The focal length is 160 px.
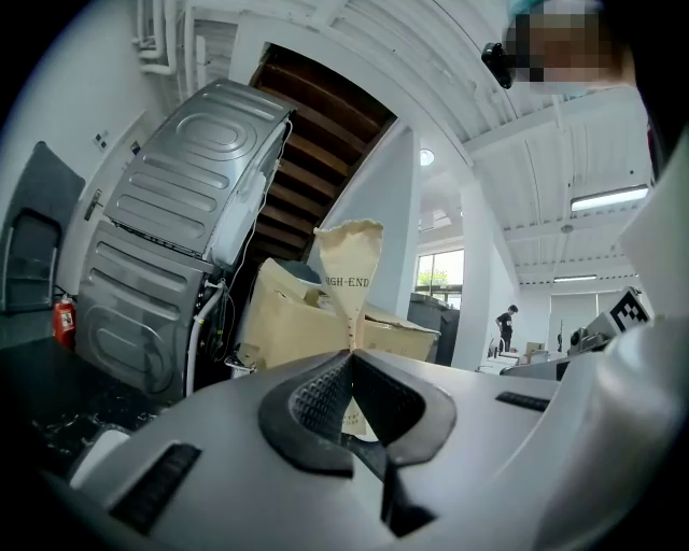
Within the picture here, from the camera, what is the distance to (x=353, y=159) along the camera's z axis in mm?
1459

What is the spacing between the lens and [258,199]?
0.691 m

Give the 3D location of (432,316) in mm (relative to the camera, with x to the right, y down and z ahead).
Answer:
(653, 333, 1128)

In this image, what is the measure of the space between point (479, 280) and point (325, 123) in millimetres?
1908

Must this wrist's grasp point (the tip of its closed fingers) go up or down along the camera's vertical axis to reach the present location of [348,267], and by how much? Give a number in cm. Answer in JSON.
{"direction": "up", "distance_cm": 5.7}

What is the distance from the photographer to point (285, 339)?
297 millimetres

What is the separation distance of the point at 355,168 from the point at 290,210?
2.940ft

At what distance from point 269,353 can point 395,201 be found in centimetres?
110.3

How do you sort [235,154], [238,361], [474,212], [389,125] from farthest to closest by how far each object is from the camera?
[474,212] → [389,125] → [235,154] → [238,361]

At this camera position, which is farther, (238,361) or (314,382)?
(238,361)

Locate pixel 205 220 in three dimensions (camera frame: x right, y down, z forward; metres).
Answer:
(-0.456, -0.173, 0.417)

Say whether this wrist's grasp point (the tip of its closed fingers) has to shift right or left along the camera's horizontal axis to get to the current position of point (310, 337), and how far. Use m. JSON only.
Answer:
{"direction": "left", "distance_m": 0.080}

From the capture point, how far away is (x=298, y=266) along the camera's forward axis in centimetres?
124.7

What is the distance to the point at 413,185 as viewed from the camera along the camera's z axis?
94.6 centimetres

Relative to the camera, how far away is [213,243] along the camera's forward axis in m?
0.458

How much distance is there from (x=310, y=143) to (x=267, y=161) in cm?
95.3

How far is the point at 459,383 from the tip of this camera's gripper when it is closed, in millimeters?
69

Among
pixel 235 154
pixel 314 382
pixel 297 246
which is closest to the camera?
pixel 314 382

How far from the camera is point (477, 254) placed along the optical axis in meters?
1.203

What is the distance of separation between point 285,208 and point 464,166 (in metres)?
1.988

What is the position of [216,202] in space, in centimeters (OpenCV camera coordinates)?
(-43.2, -23.6, 43.6)

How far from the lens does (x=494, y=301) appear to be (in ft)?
3.514

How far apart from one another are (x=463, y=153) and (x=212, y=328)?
2.274 metres

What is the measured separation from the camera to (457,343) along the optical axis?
1.129 m

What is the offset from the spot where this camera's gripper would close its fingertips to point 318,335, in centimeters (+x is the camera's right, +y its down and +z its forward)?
(-6.5, 7.5, 21.1)

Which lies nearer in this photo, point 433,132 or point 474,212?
point 433,132

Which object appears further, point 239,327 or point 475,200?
point 475,200
